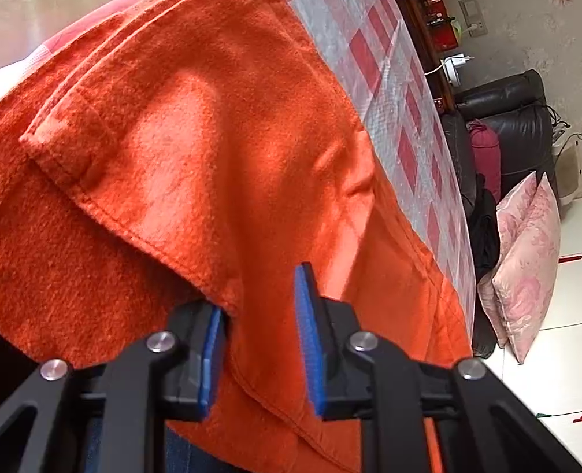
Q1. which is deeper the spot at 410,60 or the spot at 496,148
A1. From the camera's viewpoint, the farther of the spot at 410,60 and the spot at 496,148 is the spot at 496,148.

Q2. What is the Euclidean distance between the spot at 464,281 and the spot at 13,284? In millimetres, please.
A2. Straight-line distance, the spot at 464,281 to the spot at 13,284: 681 mm.

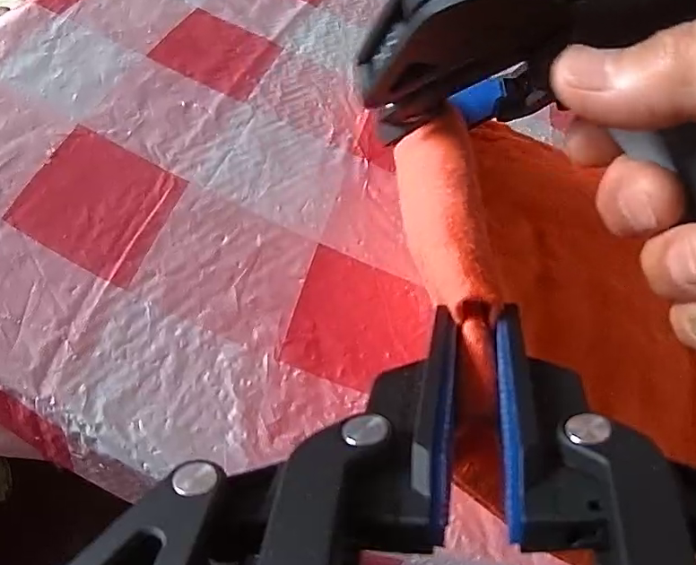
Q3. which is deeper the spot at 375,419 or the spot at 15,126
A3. From the camera's viewpoint, the farther of the spot at 375,419 and the spot at 15,126 is the spot at 15,126.

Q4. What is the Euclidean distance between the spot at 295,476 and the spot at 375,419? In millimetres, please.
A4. Straight-line distance, the spot at 295,476 to the spot at 375,419: 18 mm.

